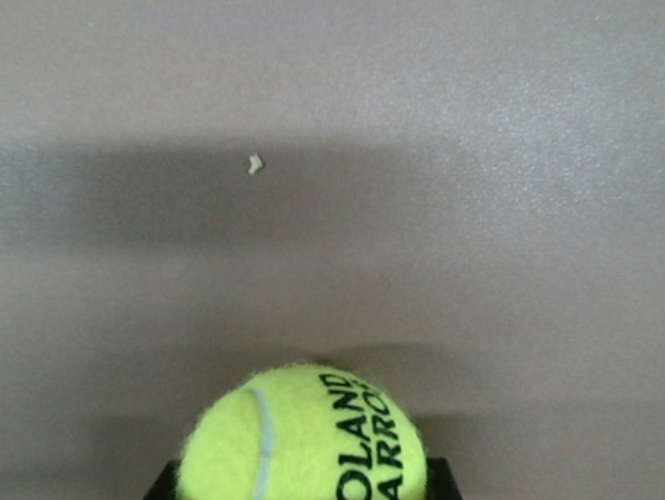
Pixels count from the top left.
- The surface at (590, 210) is how far from the camera?
- Roughly 157 mm
- Q: distance between the surface at (116, 430) and the surface at (649, 477)?
- Roughly 166 mm
- From the camera, how far is the surface at (437, 182)?
- Roughly 158 mm
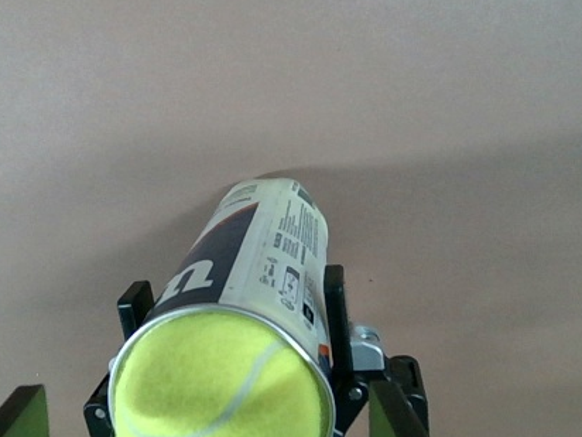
- The surface at (194, 320) is how far from the camera?
- Roughly 175 mm
- Q: distance between the surface at (488, 393) and the surface at (149, 342)?
- Roughly 312 mm
- From the camera, how far is the surface at (488, 393)?
- Roughly 409 mm
